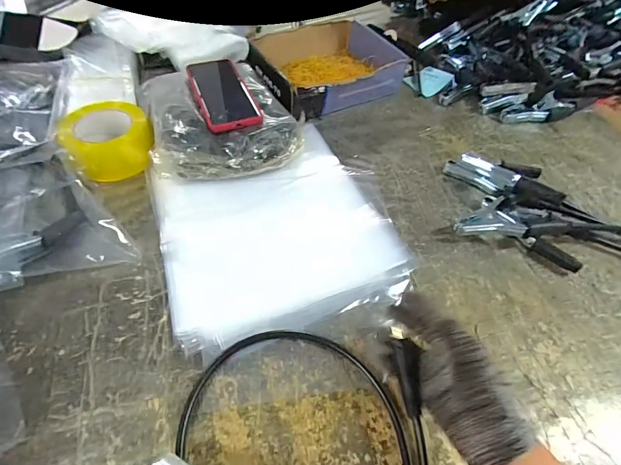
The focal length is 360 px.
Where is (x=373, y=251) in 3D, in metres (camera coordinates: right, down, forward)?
(0.085, 0.025, 0.482)

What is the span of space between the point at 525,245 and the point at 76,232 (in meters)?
0.591

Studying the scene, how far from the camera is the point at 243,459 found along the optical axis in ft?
1.086

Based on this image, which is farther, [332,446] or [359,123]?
[359,123]

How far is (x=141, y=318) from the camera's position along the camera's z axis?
40.4cm

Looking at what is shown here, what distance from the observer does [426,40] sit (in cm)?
78.6

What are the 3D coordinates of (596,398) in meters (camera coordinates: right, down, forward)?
(0.303, 0.176, 0.382)

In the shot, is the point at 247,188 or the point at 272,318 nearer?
the point at 272,318

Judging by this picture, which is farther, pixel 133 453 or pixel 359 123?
pixel 359 123

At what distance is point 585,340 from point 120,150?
643mm

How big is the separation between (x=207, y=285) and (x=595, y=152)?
693 millimetres

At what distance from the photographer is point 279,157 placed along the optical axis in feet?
1.706

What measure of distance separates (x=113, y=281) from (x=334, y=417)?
0.295 metres

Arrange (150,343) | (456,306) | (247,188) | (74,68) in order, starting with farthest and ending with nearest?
(74,68) → (247,188) → (456,306) → (150,343)

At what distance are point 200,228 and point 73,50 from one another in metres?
0.440

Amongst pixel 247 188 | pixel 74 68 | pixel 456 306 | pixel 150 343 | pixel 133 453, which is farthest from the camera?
pixel 74 68

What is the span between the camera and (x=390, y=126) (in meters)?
0.632

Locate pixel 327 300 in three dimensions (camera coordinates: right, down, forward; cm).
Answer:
(2.1, 8.2, 43.4)

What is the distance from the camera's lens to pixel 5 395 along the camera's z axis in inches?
13.24

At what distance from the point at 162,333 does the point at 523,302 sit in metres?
0.430

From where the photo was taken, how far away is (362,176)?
0.547 m

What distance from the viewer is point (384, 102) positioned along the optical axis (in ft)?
2.192

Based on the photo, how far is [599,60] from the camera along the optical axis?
681 mm
